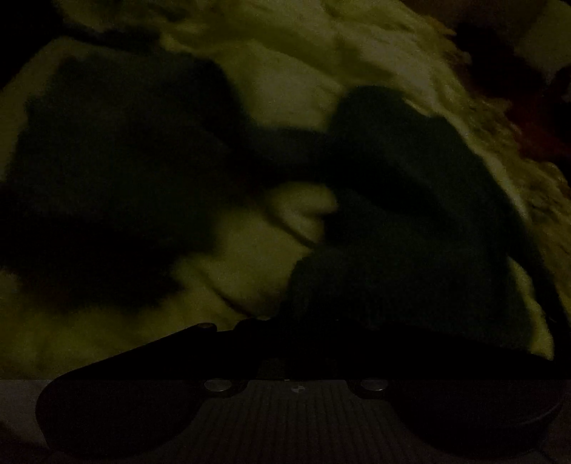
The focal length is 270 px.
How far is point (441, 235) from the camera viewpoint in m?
0.301

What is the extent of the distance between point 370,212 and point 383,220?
1.7 centimetres

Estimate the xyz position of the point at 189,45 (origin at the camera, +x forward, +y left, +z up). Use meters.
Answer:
(0.310, 0.175, 0.317)

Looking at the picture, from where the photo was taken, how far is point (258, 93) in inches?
11.46

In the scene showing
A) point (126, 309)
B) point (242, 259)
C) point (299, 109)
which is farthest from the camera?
point (299, 109)

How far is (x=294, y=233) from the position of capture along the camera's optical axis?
28.3 centimetres

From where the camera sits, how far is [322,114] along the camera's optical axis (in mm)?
318

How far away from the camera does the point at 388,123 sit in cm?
32.5

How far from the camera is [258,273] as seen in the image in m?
0.256

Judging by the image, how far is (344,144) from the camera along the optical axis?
11.76 inches

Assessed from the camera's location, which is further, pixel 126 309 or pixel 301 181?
pixel 301 181

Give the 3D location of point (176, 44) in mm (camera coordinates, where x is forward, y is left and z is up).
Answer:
(305, 197, 323)

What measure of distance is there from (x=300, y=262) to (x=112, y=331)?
199mm

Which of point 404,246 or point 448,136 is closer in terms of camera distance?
point 404,246

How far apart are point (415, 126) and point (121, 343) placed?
1.495 feet

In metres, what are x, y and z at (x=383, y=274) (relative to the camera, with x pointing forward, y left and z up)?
(0.271, -0.088, -0.031)

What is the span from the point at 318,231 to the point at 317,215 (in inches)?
0.73

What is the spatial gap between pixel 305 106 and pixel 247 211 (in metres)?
0.157

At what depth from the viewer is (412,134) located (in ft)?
1.099

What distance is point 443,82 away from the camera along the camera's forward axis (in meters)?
0.477

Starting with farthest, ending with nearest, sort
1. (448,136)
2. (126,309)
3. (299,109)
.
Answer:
(448,136) > (299,109) > (126,309)

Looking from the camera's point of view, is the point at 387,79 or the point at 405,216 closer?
the point at 405,216

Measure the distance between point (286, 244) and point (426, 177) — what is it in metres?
0.207
